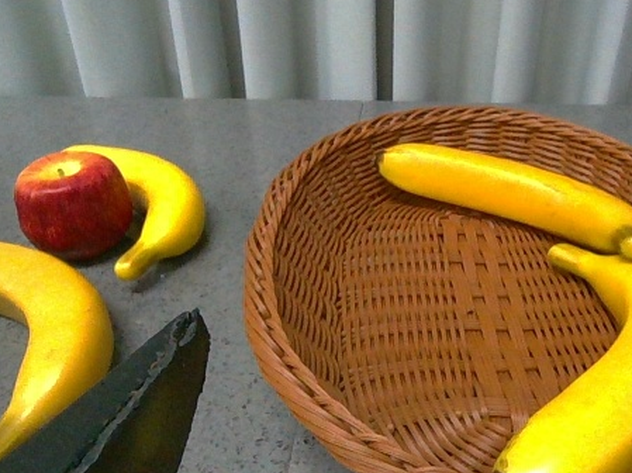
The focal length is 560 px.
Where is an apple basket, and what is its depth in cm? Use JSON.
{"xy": [414, 323], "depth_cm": 31.3}
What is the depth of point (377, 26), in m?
0.631
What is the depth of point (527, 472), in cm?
19.6
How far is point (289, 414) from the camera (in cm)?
27.2
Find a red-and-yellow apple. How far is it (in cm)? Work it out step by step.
Location: (72, 196)
Endpoints: (73, 152), (73, 259)
Apparent size = 259 - 152 = 107 px
True size ≈ 7.0 cm
Depth = focal length × true size / apparent size = 560 × 7.0 / 107 = 36.6 cm
